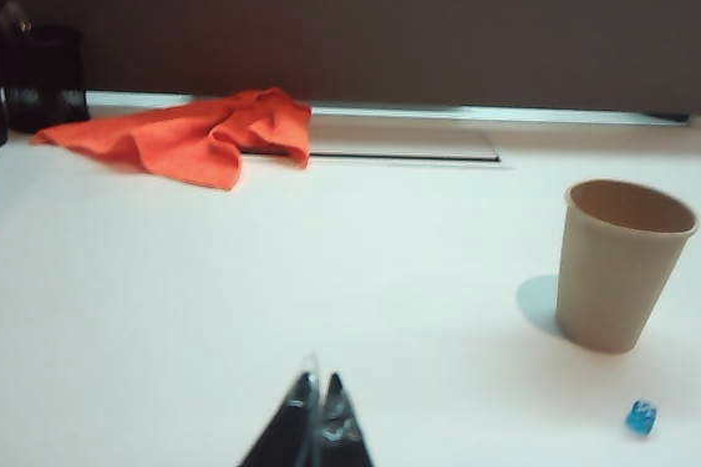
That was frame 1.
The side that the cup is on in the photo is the right.
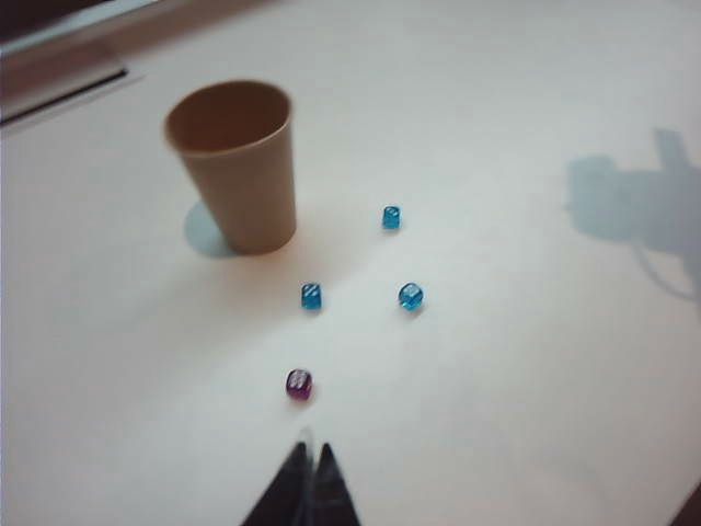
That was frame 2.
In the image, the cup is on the left.
